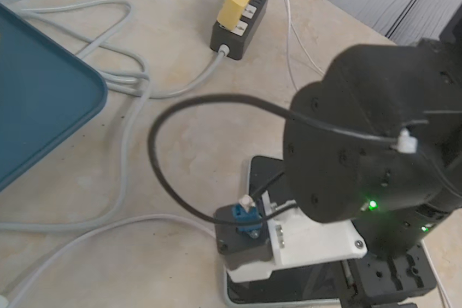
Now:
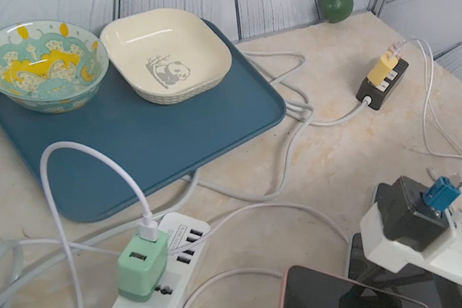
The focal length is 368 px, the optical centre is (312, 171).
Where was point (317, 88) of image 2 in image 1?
[155, 45]
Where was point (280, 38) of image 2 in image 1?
out of view
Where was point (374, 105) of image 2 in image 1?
[234, 55]
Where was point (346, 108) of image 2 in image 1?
[199, 65]
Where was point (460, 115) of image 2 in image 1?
[336, 46]
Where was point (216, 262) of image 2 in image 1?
out of view
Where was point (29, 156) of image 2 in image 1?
out of view
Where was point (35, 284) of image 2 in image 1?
out of view
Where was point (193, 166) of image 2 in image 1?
out of view
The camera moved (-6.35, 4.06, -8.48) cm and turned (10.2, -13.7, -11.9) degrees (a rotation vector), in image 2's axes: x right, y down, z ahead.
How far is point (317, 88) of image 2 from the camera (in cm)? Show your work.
Match in image 1: (155, 45)
Lens distortion: small, but non-square pixels can throw off triangulation
Depth by eye ≈ 62.1 cm
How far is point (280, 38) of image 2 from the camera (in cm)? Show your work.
Match in image 1: out of view, so can't triangulate
Depth by eye ≈ 68.5 cm
